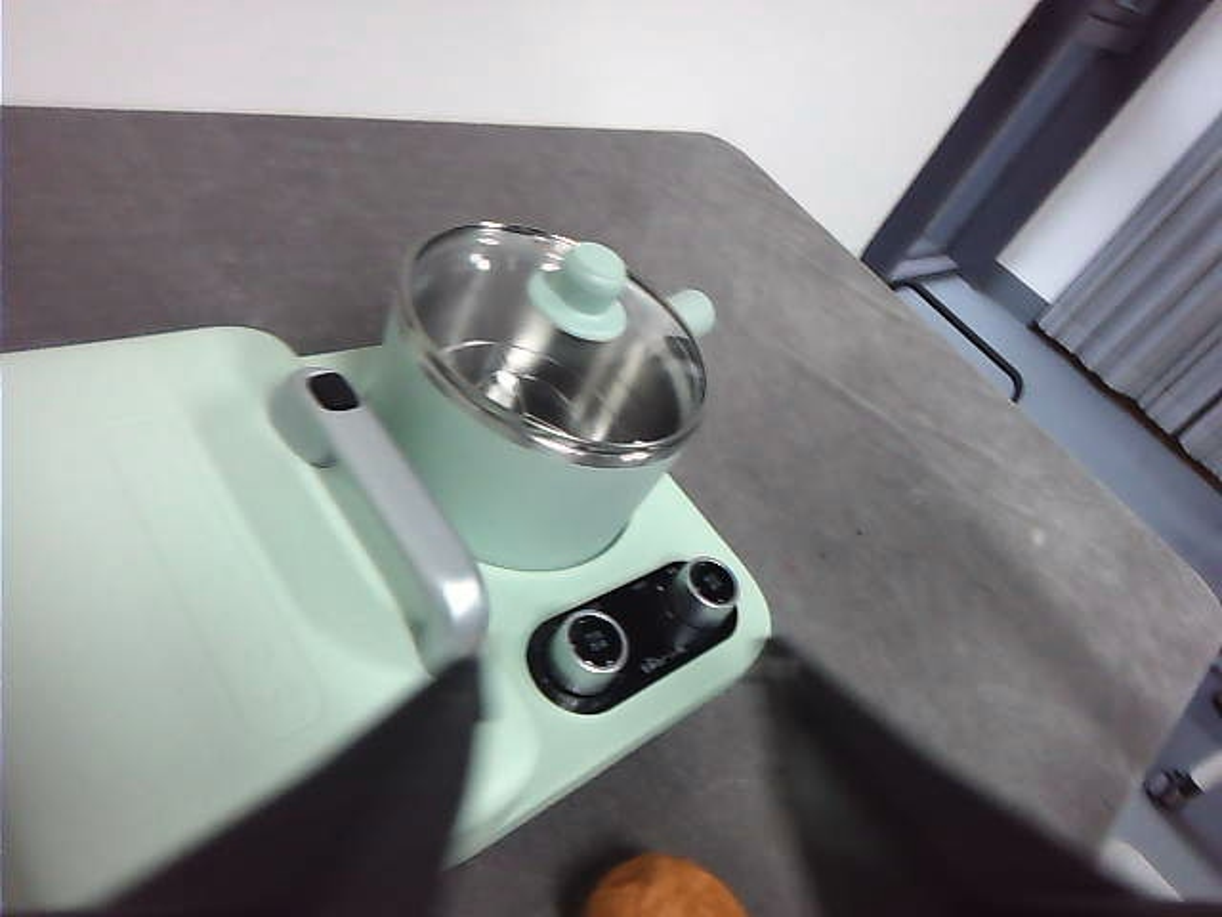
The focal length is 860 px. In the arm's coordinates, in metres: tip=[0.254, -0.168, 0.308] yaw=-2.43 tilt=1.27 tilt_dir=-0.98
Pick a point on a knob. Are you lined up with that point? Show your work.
Knob: pixel (587, 650)
Where the gripper would land, going straight down: below the image
Gap right in the image ≈ 0.057 m
Gap up in the image ≈ 0.167 m
Image right, in the arm's axes = (cos(yaw), sin(yaw)) = (cos(-2.43), sin(-2.43)) = (-0.757, -0.653)
Image up, in the arm's axes = (-sin(yaw), cos(yaw)) = (0.653, -0.757)
Move = gap right × image right + gap up × image up = 0.057 × (-0.757, -0.653) + 0.167 × (0.653, -0.757) = (0.066, -0.164) m
Goal = tip + move = (0.254, -0.168) + (0.066, -0.164) = (0.320, -0.332) m
Distance to move = √(0.066² + (-0.164)²) = 0.177 m
Lined up (within 0.02 m)? 0.177 ≥ 0.02, so no
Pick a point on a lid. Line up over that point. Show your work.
Lid: pixel (531, 325)
Where the gripper would land, going straight down: below the image
Gap right in the image ≈ -0.002 m
Gap up in the image ≈ 0.290 m
Image right, in the arm's axes = (cos(yaw), sin(yaw)) = (cos(-2.43), sin(-2.43)) = (-0.757, -0.653)
Image up, in the arm's axes = (-sin(yaw), cos(yaw)) = (0.653, -0.757)
Move = gap right × image right + gap up × image up = -0.002 × (-0.757, -0.653) + 0.290 × (0.653, -0.757) = (0.191, -0.218) m
Goal = tip + move = (0.254, -0.168) + (0.191, -0.218) = (0.445, -0.386) m
Distance to move = √(0.191² + (-0.218)²) = 0.290 m
Lined up already (within 0.02 m)? 0.290 ≥ 0.02, so no
